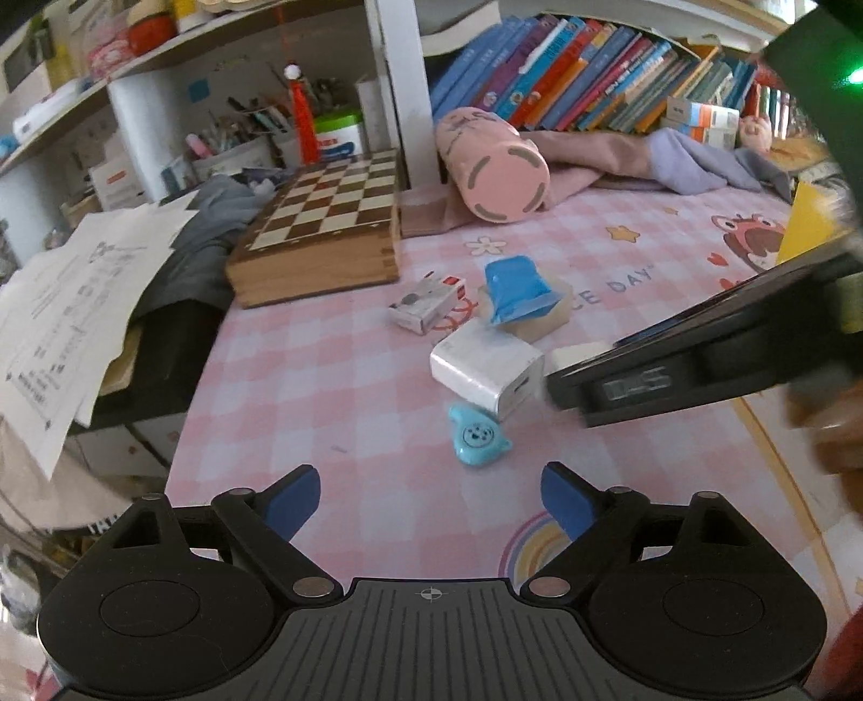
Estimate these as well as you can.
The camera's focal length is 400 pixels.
Query: So how far away from us is the pink roll cushion in this picture in mm? Number only.
Result: 332
Query: width of the blue toy in mm? Number only.
Result: 26
Query: Which of the blue toy and the wooden chessboard box is at the front, depth-wise?
Result: blue toy
